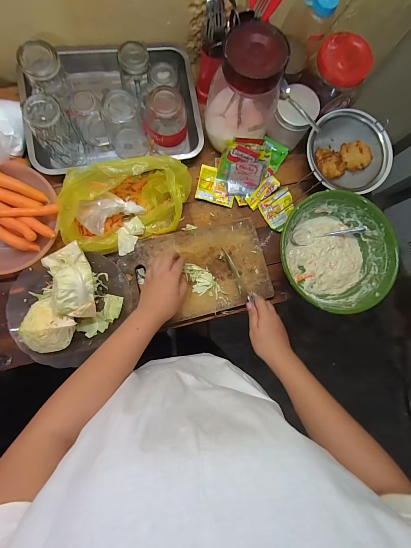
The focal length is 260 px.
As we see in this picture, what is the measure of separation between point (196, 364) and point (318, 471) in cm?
25.6

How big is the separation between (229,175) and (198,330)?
2.808 feet

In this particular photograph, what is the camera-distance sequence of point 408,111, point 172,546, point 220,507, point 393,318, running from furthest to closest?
point 393,318 → point 408,111 → point 220,507 → point 172,546

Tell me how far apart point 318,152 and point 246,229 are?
23.9 cm

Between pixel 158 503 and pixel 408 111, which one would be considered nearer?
pixel 158 503

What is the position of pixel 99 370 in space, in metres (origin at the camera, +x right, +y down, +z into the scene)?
(-0.137, 0.125, 0.342)

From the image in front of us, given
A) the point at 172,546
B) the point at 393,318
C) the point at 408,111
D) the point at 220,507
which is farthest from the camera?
the point at 393,318

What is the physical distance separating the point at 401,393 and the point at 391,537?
1.515 m

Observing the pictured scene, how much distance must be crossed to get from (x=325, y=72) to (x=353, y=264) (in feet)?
1.253

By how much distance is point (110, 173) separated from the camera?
462 mm

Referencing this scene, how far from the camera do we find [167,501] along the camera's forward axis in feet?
0.572

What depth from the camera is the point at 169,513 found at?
16.8 cm

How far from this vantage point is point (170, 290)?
46.6cm

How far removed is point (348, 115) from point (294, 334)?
103.2 cm

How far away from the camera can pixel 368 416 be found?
1.281 m

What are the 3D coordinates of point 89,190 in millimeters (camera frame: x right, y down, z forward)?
(-213, -152, 483)

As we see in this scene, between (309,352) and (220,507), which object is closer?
(220,507)

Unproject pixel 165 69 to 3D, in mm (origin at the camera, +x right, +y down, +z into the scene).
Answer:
(-77, -393, 506)

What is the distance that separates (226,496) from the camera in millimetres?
181

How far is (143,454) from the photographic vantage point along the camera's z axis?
0.664 ft

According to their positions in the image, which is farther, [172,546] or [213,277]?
[213,277]

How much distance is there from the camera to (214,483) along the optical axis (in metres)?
0.189

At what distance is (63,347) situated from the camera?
472 mm
